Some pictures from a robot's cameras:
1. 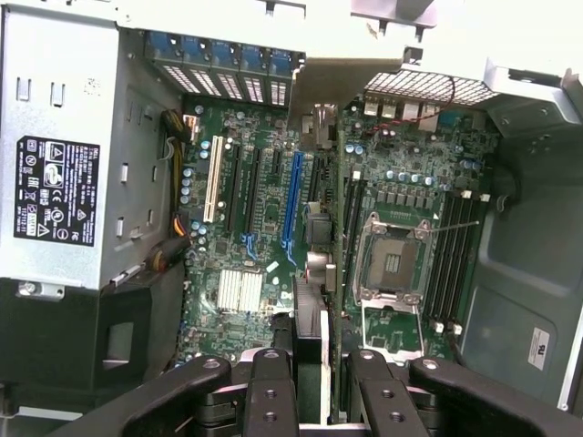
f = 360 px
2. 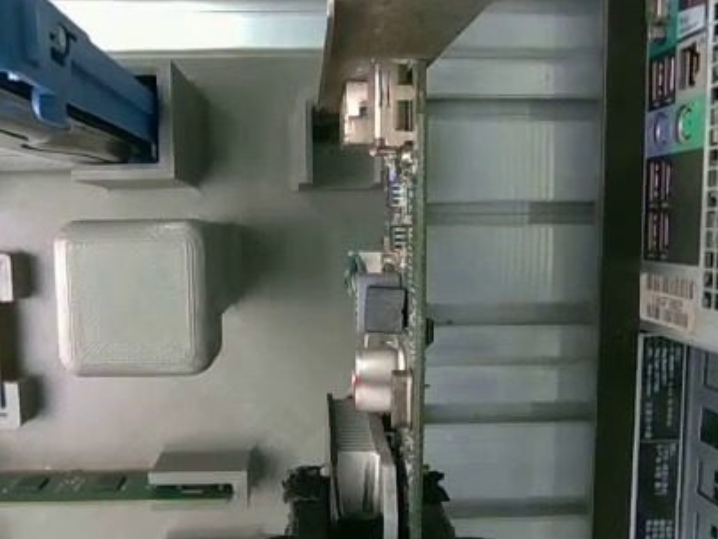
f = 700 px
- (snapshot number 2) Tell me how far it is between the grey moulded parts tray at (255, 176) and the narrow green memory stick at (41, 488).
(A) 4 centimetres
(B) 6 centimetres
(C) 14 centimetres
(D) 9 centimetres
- (C)
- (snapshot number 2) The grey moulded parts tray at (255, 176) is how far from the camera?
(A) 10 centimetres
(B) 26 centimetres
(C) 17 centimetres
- (B)
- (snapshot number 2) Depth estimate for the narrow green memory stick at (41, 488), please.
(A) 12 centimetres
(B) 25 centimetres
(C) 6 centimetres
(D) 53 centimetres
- (B)
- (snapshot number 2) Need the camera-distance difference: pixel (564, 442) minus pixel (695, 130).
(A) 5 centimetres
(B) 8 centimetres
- (A)
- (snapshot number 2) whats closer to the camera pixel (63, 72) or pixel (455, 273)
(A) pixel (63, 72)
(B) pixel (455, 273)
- (A)
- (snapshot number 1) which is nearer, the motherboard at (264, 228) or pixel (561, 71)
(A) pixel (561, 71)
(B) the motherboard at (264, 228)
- (A)
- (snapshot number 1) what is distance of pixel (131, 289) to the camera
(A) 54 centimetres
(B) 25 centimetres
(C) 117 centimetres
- (B)
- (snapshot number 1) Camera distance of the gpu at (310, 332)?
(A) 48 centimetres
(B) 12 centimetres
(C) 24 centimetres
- (B)
